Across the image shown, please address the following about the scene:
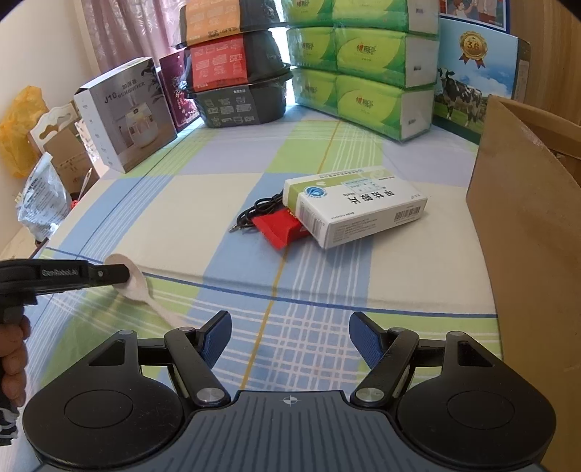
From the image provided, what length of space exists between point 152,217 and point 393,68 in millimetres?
367

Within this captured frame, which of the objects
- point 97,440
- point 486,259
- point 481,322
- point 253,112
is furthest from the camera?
point 253,112

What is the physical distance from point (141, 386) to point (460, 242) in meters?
0.266

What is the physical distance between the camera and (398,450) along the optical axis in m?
0.039

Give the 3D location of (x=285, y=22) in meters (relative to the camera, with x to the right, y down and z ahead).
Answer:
(-0.008, -0.387, 0.339)

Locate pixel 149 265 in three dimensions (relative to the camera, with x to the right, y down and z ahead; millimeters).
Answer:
(-146, 15, 258)

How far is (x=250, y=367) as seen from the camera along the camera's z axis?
180mm

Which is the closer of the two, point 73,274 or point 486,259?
point 73,274

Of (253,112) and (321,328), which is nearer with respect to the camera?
(321,328)

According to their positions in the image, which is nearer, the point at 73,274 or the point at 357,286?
the point at 73,274

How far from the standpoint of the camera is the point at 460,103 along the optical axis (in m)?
0.320

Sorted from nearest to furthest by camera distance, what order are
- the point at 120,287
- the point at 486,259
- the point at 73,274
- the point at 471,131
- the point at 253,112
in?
the point at 73,274 → the point at 486,259 → the point at 120,287 → the point at 471,131 → the point at 253,112

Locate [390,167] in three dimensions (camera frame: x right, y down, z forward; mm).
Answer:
(126, -105, 314)

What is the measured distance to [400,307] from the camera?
0.193m

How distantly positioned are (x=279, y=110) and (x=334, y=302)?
0.379 meters

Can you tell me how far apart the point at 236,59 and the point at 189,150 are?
6.94 inches

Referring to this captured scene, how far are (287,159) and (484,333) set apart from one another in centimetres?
30.7

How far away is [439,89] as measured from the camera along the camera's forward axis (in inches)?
13.21

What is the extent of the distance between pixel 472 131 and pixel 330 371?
0.413 m

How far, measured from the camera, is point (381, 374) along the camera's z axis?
0.066 meters

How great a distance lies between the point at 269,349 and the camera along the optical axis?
18.8cm

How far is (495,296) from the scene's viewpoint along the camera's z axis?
0.175m

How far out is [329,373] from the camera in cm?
17.0
